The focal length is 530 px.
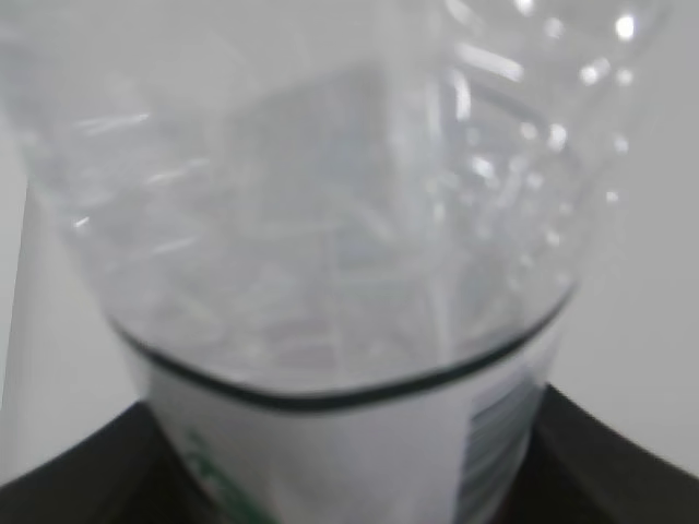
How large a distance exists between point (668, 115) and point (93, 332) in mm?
440

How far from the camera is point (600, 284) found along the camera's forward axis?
12.11 inches

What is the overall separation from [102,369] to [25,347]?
0.225 ft

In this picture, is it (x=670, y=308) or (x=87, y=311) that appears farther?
(x=87, y=311)

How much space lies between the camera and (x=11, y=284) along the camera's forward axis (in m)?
0.443

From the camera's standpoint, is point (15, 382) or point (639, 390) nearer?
point (639, 390)

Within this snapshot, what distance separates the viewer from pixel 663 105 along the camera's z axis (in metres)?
0.327

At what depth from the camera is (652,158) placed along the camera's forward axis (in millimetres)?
321

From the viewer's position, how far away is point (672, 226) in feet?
1.008

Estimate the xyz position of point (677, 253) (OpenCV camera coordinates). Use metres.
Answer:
(0.182, 0.006, 0.302)

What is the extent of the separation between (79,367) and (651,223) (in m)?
0.417

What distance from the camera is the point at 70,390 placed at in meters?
0.417

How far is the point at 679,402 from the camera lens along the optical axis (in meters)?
0.281

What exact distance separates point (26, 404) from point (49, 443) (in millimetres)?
38

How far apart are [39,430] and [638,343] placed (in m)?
0.415

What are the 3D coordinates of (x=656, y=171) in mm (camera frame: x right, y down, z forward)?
(179, -42, 318)

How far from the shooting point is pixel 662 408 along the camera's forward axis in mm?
282

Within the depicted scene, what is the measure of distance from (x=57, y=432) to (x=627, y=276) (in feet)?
1.340

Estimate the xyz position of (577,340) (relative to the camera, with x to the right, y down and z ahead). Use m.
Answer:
(0.126, 0.054, 0.300)

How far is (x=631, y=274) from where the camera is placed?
12.03 inches
